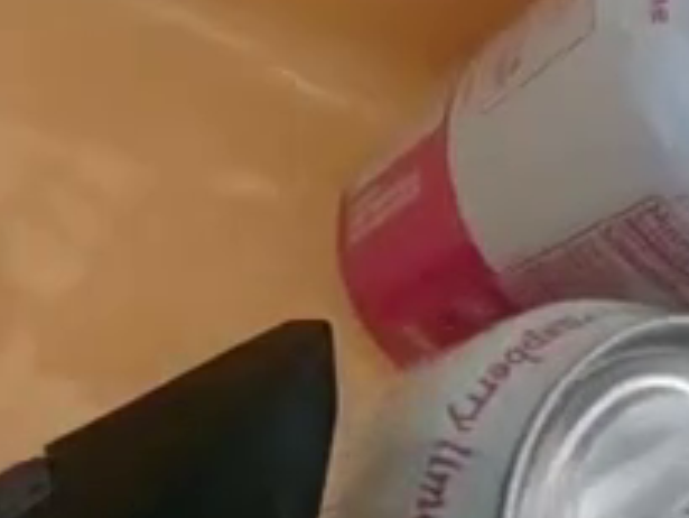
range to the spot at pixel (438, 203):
184 millimeters
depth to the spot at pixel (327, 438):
106 millimeters
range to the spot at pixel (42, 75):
230 millimeters
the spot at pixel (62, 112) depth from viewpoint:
229 millimeters
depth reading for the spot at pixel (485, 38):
239 millimeters
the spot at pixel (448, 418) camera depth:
110 millimeters
